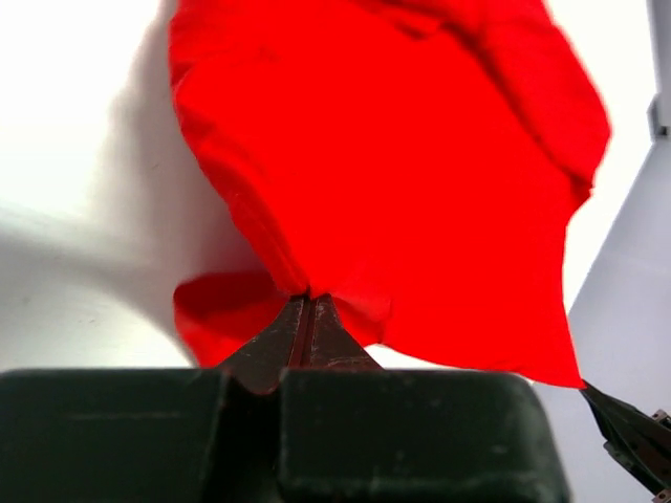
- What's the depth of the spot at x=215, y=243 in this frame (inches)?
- In this image, the depth of the spot at x=215, y=243 is roughly 10.0 inches.
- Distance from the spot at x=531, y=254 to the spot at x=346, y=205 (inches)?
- The spot at x=531, y=254 lies at a distance from the spot at x=346, y=205 of about 12.4 inches.
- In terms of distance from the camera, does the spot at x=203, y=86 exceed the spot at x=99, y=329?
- Nope
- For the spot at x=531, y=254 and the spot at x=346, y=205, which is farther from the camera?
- Comparing the spot at x=346, y=205 and the spot at x=531, y=254, the more distant object is the spot at x=531, y=254.
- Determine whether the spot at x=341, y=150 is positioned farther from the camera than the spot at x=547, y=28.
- Nope
